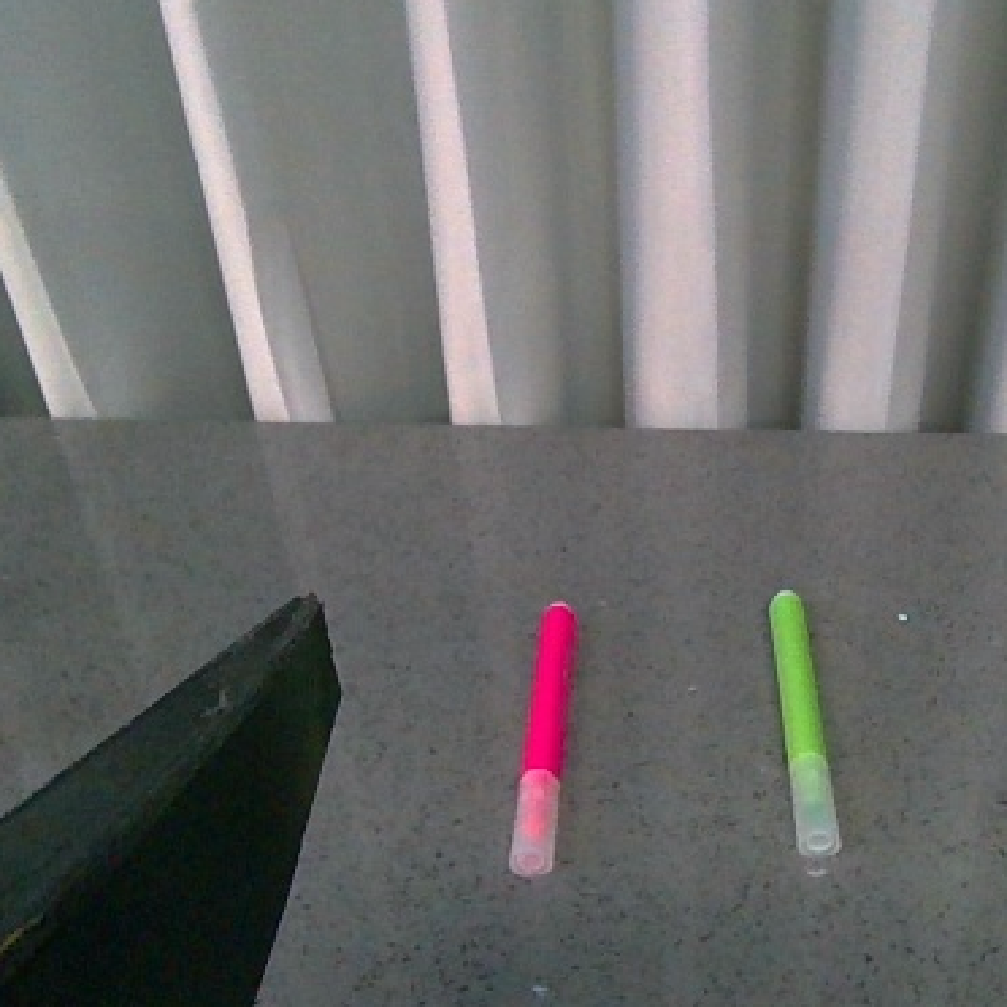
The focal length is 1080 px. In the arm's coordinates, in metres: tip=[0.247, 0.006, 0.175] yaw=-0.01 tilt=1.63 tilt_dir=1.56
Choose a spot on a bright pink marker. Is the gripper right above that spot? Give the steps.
Bright pink marker: at (548, 715)
Spot straight below the gripper: below the image
Offset right in the image: about -0.066 m
Offset up in the image: about 0.255 m
Image right, in the arm's axes = (cos(yaw), sin(yaw)) = (cos(-0.01), sin(-0.01)) = (1.000, -0.010)
Image up, in the arm's axes = (-sin(yaw), cos(yaw)) = (0.010, 1.000)
Move = offset right * image right + offset up * image up = -0.066 * (1.000, -0.010) + 0.255 * (0.010, 1.000) = (-0.063, 0.256) m
Target = tip + move = (0.247, 0.006) + (-0.063, 0.256) = (0.184, 0.262) m
Distance to move = sqrt((-0.063)^2 + 0.256^2) = 0.264 m
Lined up (within 0.02 m)? 0.264 >= 0.02, so no
